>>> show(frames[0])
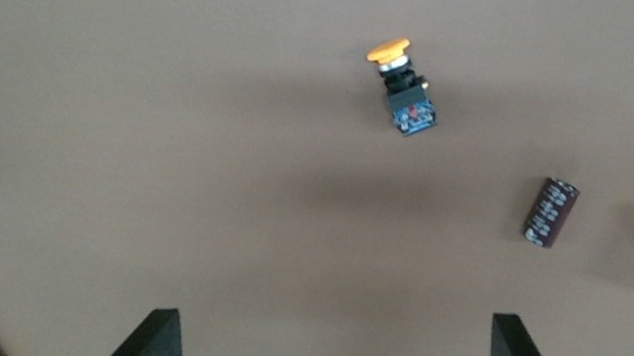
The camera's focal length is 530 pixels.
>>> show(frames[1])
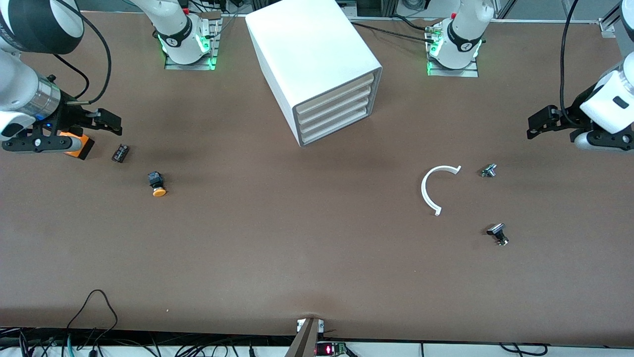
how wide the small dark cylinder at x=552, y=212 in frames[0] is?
32 millimeters.

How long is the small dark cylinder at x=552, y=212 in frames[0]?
64 millimeters.

